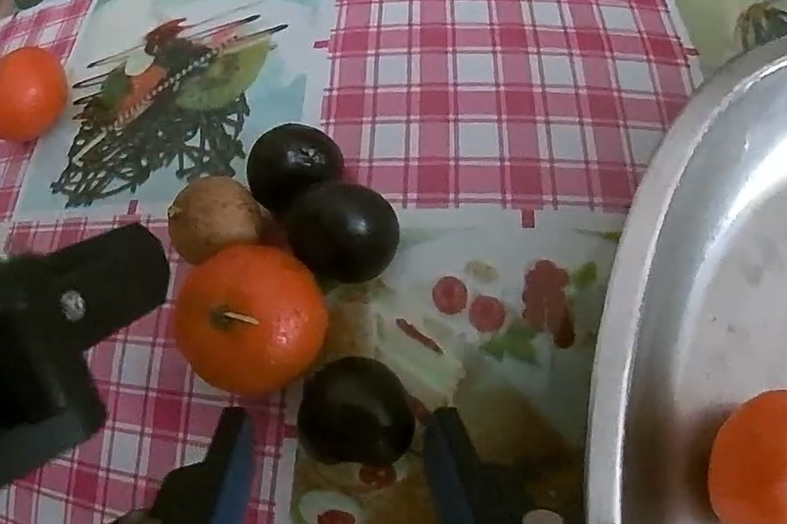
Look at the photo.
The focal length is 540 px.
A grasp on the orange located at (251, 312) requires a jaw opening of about 3 centimetres.
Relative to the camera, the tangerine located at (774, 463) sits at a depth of 8 centimetres.
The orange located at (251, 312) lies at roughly 12 centimetres from the camera.
